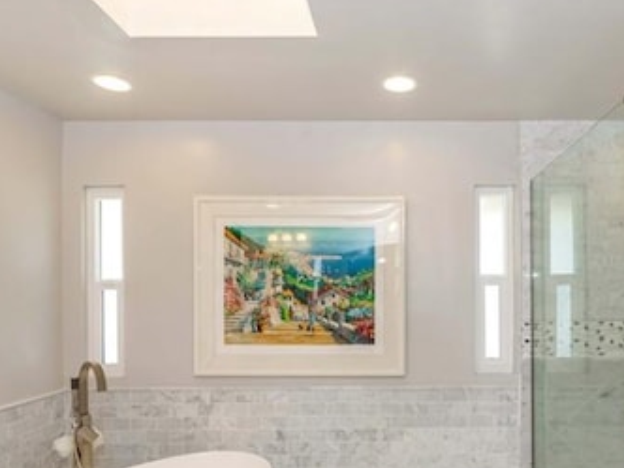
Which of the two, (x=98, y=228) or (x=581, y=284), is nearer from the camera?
(x=581, y=284)

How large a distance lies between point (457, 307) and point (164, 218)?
178 centimetres

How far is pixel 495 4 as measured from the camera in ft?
5.64

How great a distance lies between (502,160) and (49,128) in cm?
256

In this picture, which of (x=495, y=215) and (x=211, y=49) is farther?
(x=495, y=215)

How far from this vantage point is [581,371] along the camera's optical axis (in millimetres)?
2259

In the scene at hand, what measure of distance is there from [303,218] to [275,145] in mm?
465

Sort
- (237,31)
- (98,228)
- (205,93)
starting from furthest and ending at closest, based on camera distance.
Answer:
(98,228), (205,93), (237,31)

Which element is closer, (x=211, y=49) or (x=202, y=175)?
(x=211, y=49)

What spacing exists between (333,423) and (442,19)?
2.13m

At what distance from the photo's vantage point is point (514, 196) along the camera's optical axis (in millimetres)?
2830

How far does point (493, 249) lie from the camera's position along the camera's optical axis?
283cm

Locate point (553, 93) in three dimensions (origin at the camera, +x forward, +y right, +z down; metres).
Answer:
(2.44, 1.23, -0.71)

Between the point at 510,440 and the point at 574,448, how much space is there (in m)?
0.42

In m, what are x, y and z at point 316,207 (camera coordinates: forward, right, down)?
(2.96, 0.05, -0.14)

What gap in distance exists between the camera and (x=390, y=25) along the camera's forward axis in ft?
6.26

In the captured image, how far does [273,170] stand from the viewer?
3.06 metres

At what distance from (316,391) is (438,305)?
2.86 feet

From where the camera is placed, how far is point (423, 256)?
112 inches

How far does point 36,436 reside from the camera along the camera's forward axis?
2835mm

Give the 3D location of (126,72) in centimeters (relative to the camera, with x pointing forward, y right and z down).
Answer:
(251, -78, -70)

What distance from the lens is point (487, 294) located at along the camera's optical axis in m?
2.80

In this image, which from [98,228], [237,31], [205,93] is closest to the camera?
[237,31]
